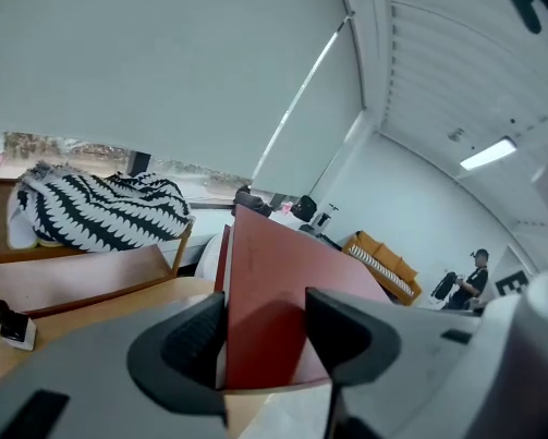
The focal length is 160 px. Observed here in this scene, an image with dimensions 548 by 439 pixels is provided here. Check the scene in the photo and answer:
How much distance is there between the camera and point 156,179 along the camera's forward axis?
0.449 m

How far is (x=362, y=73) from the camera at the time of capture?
5.122 feet

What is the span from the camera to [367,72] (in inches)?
59.29

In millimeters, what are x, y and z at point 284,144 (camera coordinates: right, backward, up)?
(103, -1384, 672)

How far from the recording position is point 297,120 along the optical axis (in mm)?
1296

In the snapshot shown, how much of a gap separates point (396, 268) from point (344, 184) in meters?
2.077

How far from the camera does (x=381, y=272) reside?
2725 mm

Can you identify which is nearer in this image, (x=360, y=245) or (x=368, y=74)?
(x=368, y=74)

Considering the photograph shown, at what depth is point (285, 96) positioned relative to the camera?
1018mm

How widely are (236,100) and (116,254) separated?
3.154 ft

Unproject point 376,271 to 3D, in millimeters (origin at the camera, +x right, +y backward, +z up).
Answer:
(1900, -2750, -979)

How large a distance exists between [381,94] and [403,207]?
88.89 inches

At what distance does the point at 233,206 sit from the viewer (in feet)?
4.881

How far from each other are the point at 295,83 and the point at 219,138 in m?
0.734

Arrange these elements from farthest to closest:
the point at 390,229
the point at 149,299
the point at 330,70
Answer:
the point at 390,229 > the point at 330,70 > the point at 149,299

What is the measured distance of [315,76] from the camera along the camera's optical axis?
42.65 inches

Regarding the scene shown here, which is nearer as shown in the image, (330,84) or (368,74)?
(330,84)

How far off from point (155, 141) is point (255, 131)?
0.654m

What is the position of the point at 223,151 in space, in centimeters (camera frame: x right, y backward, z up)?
(-31.2, -95.2, 42.5)

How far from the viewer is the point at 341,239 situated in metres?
3.598

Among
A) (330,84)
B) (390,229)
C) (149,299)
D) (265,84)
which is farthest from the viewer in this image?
(390,229)

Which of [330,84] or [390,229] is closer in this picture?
[330,84]

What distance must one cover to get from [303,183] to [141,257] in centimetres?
211.6
